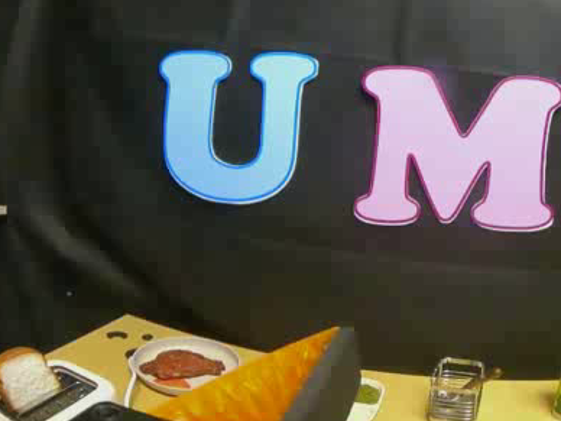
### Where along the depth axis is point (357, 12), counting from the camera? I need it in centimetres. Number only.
75.3

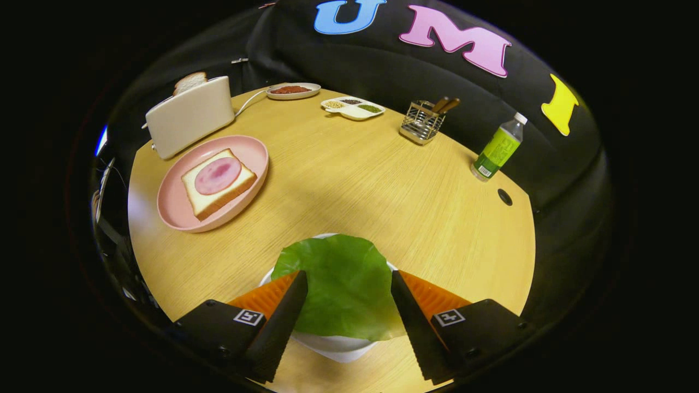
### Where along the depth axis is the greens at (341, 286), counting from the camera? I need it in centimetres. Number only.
14.6

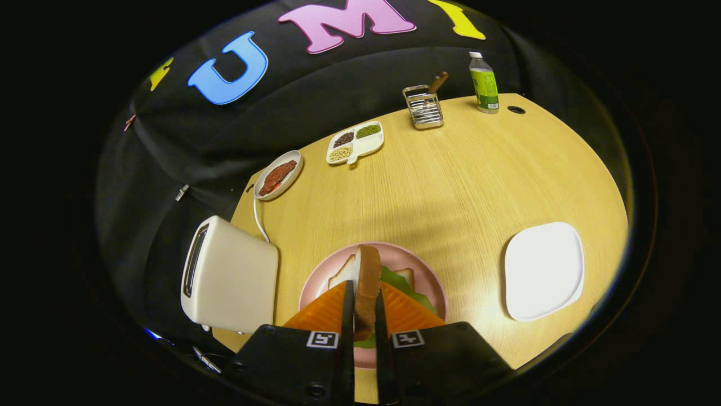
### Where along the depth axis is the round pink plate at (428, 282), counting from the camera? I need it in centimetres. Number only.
19.2

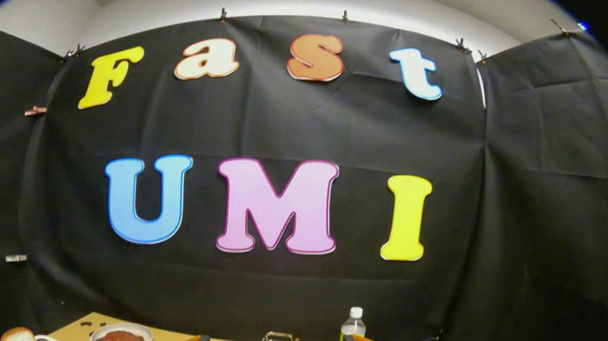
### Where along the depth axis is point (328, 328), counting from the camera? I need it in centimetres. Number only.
66.9

